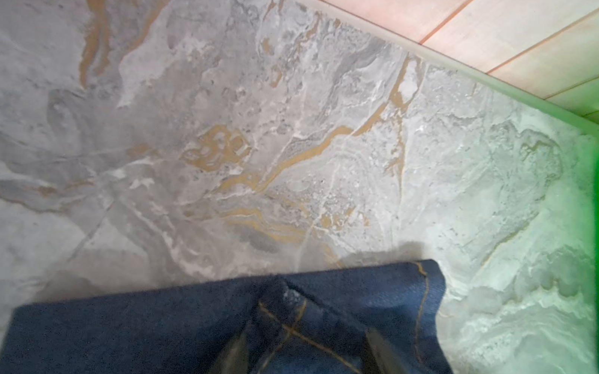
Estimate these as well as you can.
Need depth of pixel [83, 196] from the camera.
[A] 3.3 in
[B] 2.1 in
[A] 3.3 in
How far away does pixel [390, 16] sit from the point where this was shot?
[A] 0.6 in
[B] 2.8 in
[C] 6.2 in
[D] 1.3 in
[C] 6.2 in
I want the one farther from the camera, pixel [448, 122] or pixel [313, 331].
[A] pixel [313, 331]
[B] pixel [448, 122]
[B] pixel [448, 122]
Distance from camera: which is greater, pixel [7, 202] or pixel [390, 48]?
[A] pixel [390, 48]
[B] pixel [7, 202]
[A] pixel [390, 48]
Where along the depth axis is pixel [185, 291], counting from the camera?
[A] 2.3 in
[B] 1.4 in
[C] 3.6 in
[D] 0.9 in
[C] 3.6 in
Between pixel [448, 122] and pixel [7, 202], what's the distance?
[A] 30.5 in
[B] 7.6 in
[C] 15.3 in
[B] 7.6 in
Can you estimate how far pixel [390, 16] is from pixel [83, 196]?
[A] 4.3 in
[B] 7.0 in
[B] 7.0 in
